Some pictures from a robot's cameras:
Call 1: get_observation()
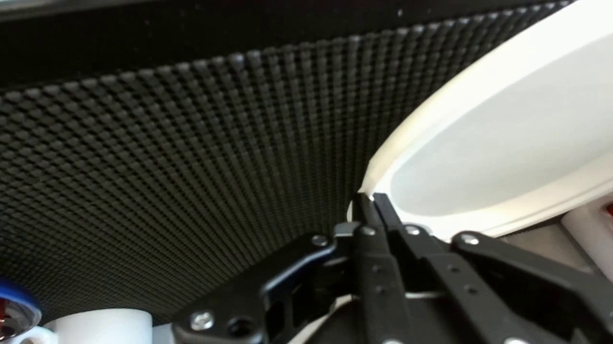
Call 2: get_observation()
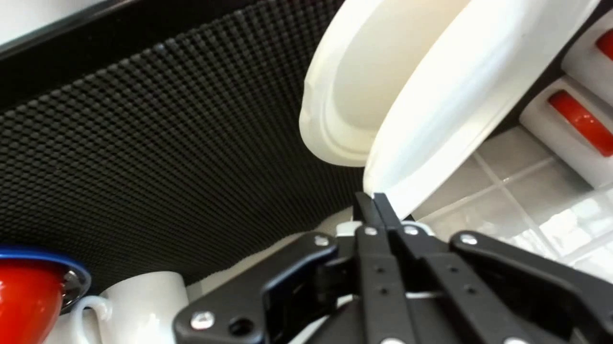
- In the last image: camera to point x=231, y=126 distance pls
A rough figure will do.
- 22 cm
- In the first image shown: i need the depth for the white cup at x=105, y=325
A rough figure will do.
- 28 cm
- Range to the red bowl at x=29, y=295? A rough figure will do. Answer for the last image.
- 22 cm
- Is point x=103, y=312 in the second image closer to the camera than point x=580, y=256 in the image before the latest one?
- yes
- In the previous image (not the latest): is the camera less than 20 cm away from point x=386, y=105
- yes
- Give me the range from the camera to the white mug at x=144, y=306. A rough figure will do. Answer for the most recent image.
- 34 cm
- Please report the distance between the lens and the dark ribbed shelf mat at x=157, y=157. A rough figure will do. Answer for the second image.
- 21 cm
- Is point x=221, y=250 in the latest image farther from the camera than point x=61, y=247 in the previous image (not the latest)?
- yes
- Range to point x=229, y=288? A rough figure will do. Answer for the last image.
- 10 cm
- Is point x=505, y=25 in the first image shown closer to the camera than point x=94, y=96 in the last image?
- yes
